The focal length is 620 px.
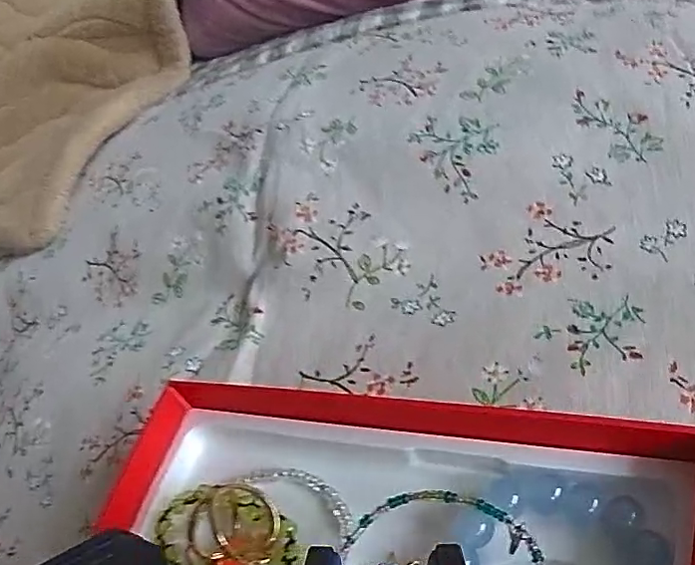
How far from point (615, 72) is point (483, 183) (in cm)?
10.3

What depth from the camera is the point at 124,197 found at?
412 millimetres

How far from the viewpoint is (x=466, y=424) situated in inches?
6.56

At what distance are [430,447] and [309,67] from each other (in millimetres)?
322

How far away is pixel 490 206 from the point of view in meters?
0.287

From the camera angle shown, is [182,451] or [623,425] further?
[182,451]

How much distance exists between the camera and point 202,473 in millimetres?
202

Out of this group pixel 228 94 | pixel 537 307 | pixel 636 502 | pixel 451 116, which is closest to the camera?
pixel 636 502

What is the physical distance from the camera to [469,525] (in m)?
0.153

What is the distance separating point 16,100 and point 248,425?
1.733 ft

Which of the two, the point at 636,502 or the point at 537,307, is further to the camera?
the point at 537,307

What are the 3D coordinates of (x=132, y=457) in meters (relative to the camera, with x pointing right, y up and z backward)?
(-0.075, -0.057, -0.196)

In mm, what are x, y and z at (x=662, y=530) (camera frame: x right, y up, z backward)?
(79, -59, -130)

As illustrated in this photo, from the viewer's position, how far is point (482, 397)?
222 millimetres

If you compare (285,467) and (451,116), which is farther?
(451,116)

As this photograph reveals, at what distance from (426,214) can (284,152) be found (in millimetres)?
99

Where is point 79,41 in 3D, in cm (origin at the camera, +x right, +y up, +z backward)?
(-25.9, 24.6, -53.0)

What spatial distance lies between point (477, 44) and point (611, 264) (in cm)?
18.0

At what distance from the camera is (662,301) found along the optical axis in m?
0.221

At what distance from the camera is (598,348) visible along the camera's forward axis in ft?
0.709

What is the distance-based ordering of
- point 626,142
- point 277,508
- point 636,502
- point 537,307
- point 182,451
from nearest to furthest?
point 636,502 → point 277,508 → point 182,451 → point 537,307 → point 626,142

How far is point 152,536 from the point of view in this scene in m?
0.186

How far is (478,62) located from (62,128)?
1.302ft
